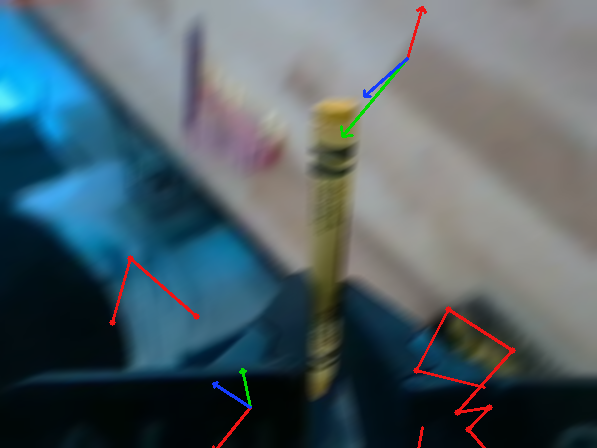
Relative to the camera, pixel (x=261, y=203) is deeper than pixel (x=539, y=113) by 15.0 cm.
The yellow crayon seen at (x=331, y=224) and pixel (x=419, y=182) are 19.5 cm apart.
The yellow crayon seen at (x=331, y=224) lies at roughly 8.8 cm from the camera.
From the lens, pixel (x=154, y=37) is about 36.0 cm away.
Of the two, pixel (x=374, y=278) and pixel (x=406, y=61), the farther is pixel (x=374, y=278).
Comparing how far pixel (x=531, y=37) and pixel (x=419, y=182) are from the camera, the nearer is pixel (x=531, y=37).
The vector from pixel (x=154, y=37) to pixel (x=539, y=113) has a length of 31.5 cm.
